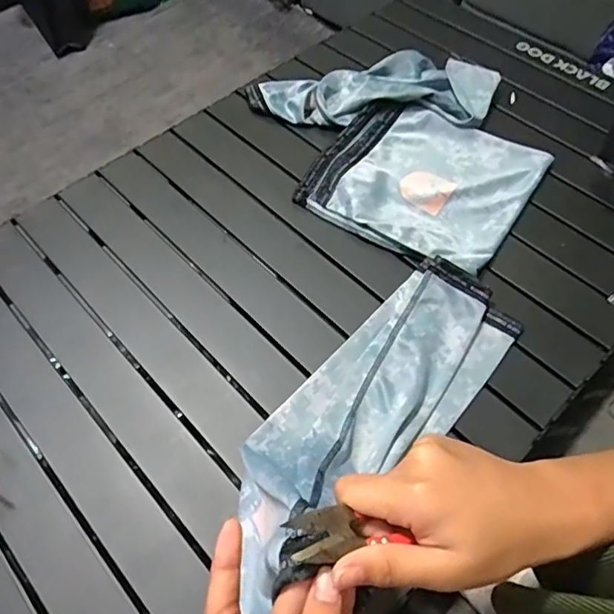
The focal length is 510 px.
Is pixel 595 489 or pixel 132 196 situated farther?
pixel 132 196

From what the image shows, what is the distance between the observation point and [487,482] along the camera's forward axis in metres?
0.263

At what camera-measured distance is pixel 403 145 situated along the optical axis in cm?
67.2

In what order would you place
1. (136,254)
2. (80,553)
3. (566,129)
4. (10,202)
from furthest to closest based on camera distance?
1. (10,202)
2. (566,129)
3. (136,254)
4. (80,553)

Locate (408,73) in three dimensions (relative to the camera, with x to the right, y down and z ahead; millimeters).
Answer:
(144, -331, 729)

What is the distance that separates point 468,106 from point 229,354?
461 millimetres

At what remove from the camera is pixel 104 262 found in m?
0.588

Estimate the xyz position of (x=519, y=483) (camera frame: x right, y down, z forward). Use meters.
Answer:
(0.111, 0.092, 0.268)

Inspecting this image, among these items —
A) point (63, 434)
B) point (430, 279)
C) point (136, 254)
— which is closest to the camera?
point (63, 434)

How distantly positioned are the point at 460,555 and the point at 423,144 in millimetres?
548

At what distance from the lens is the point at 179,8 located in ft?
5.554

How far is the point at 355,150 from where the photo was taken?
647mm

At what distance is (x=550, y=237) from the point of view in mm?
590

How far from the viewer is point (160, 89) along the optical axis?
4.775 ft

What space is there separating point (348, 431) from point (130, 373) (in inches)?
8.87

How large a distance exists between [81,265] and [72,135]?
0.929m

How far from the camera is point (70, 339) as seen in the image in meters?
0.535

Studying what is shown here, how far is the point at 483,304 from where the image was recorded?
52.5 centimetres

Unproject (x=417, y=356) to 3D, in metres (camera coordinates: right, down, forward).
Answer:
(0.107, 0.048, 0.497)

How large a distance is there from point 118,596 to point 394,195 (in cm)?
49.7

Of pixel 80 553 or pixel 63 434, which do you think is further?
pixel 63 434

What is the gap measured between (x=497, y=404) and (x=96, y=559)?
1.246 feet

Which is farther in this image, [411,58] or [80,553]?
[411,58]
